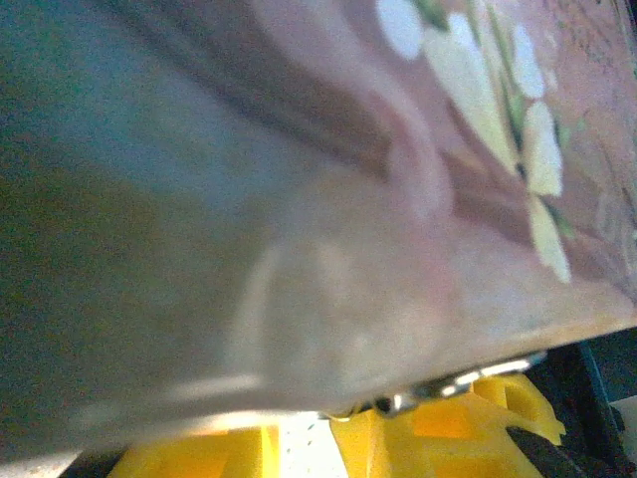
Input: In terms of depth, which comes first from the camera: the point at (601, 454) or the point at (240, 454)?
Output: the point at (240, 454)
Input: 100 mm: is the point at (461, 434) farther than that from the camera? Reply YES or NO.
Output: NO
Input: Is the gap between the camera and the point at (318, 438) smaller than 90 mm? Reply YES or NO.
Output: NO
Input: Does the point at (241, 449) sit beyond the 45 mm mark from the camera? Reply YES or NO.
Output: YES
